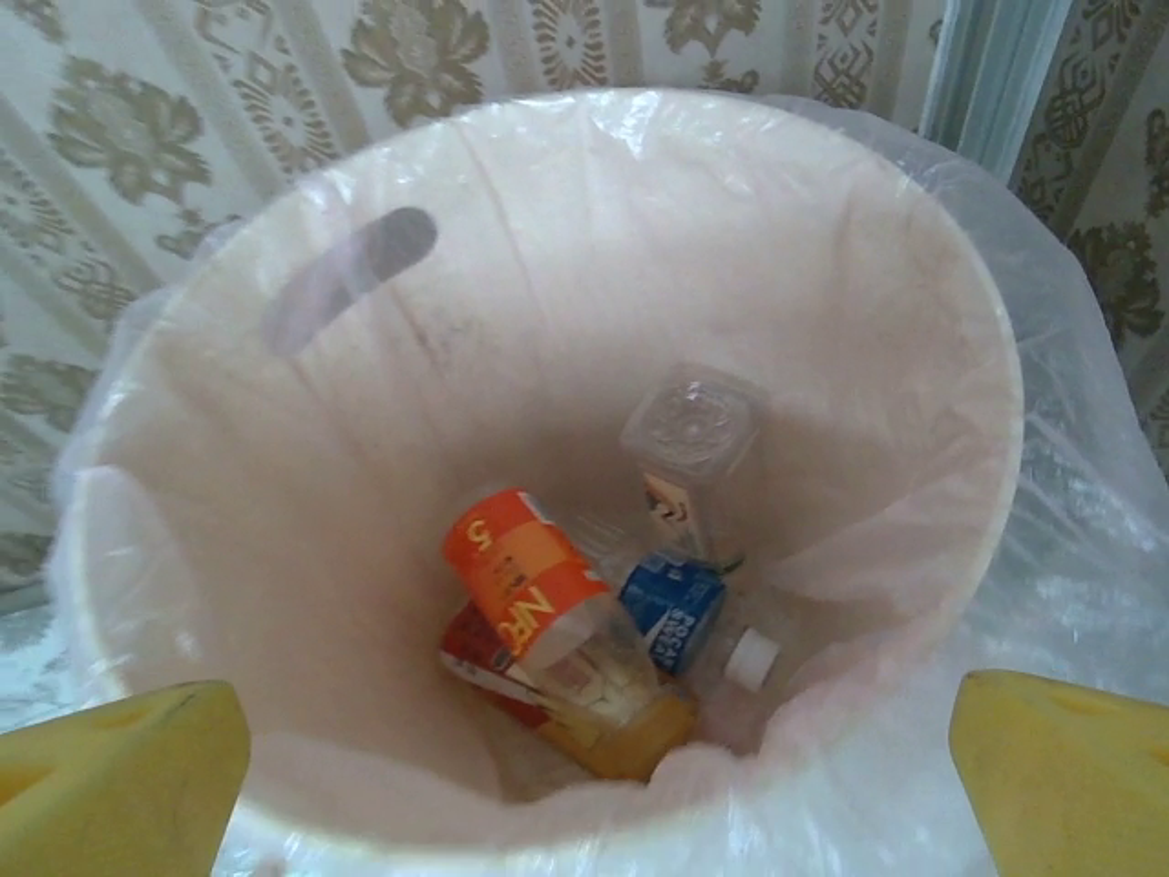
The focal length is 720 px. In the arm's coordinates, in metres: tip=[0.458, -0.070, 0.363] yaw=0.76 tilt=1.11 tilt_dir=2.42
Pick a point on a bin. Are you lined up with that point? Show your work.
Bin: at (457, 329)
Where the gripper would land if lowered vertically: (642, 791)
Gap right in the picture ~ -0.087 m
Gap up in the picture ~ 0.225 m
Picture right, in the arm's axes = (cos(yaw), sin(yaw)) = (cos(0.76), sin(0.76)) = (0.725, 0.689)
Picture up, in the arm's axes = (-sin(yaw), cos(yaw)) = (-0.689, 0.725)
Move = gap right * picture right + gap up * picture up = -0.087 * (0.725, 0.689) + 0.225 * (-0.689, 0.725) = (-0.218, 0.103) m
Target = tip + move = (0.458, -0.070) + (-0.218, 0.103) = (0.240, 0.033) m
Distance to move = sqrt((-0.218)**2 + 0.103**2) = 0.241 m
Lined up (within 0.02 m)? 0.241 >= 0.02, so no
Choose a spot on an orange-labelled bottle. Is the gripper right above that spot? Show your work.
Orange-labelled bottle: at (521, 567)
Where the gripper would land if lowered vertically: (642, 791)
Gap right in the picture ~ -0.072 m
Gap up in the picture ~ 0.138 m
Picture right, in the arm's axes = (cos(yaw), sin(yaw)) = (cos(0.76), sin(0.76)) = (0.725, 0.689)
Picture up, in the arm's axes = (-sin(yaw), cos(yaw)) = (-0.689, 0.725)
Move = gap right * picture right + gap up * picture up = -0.072 * (0.725, 0.689) + 0.138 * (-0.689, 0.725) = (-0.147, 0.050) m
Target = tip + move = (0.458, -0.070) + (-0.147, 0.050) = (0.311, -0.020) m
Distance to move = sqrt((-0.147)**2 + 0.050**2) = 0.155 m
Lined up (within 0.02 m)? 0.155 >= 0.02, so no
